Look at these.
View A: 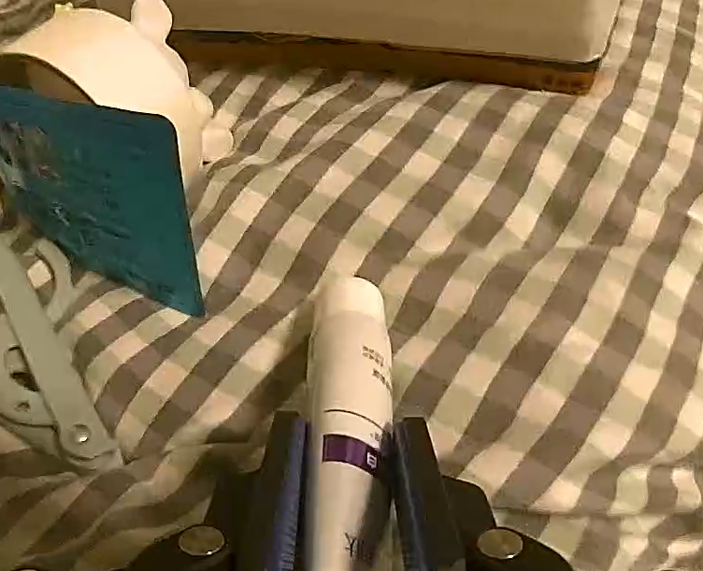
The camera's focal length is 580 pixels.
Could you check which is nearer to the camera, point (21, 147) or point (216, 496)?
Point (216, 496)
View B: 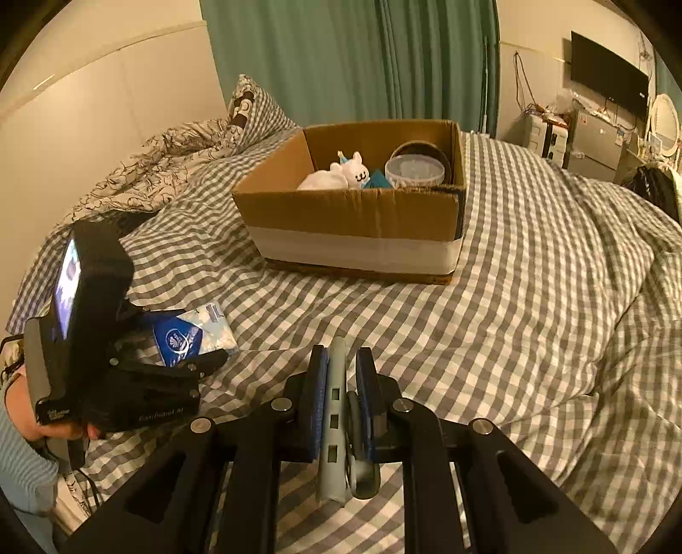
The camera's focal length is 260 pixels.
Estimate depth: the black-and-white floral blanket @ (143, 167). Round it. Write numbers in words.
Twenty inches
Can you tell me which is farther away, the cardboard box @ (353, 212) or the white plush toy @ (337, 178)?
The white plush toy
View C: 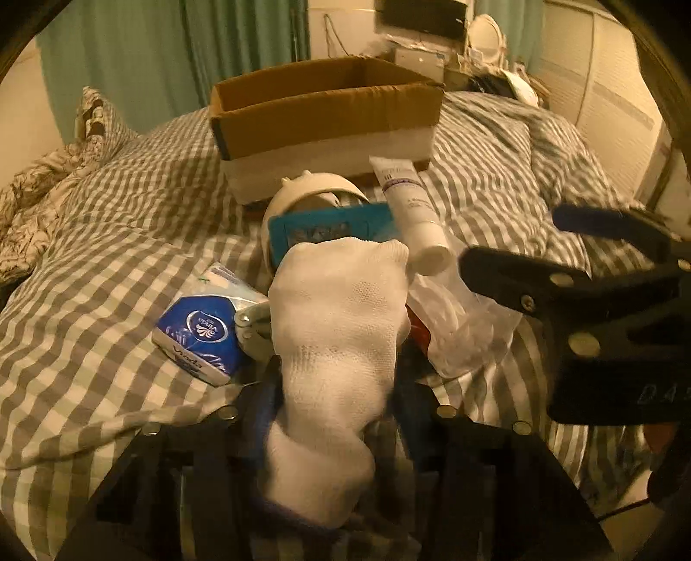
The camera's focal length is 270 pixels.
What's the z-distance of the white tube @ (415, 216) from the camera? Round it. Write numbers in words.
Five inches
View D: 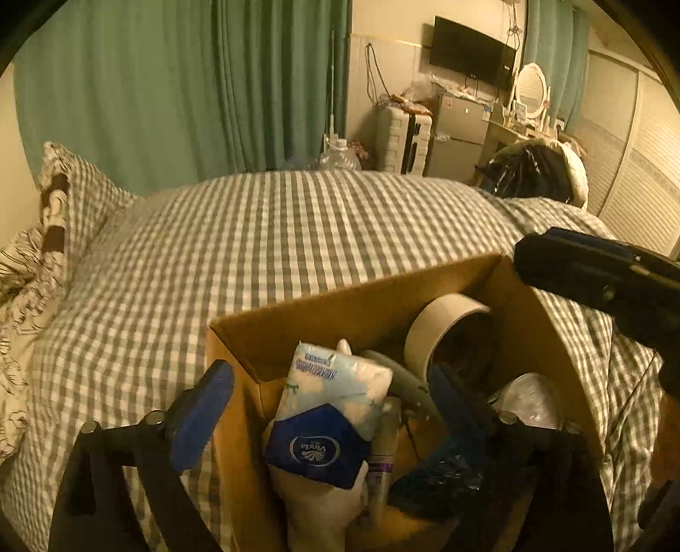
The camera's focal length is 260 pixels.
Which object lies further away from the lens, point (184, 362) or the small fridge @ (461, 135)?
The small fridge @ (461, 135)
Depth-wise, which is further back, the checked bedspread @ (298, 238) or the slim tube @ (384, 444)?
The checked bedspread
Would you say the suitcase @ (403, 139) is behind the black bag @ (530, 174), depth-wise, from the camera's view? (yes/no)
Yes
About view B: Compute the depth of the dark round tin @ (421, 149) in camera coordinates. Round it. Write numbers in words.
Eleven inches
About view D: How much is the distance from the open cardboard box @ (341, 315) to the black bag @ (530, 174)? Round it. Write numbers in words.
Fifty-one inches
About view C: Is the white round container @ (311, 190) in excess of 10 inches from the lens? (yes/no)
No
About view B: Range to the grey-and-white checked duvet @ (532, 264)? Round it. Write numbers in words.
Ten inches
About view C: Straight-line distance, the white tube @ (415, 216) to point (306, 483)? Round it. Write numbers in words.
Five inches
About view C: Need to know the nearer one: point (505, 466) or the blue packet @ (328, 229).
Point (505, 466)
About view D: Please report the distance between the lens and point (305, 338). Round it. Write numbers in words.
Seven inches
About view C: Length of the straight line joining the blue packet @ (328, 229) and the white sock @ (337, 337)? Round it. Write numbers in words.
Three inches
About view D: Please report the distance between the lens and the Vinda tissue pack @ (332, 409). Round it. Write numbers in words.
Five inches
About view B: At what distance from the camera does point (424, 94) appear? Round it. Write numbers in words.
Sixty-five inches
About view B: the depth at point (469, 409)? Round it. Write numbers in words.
Six inches
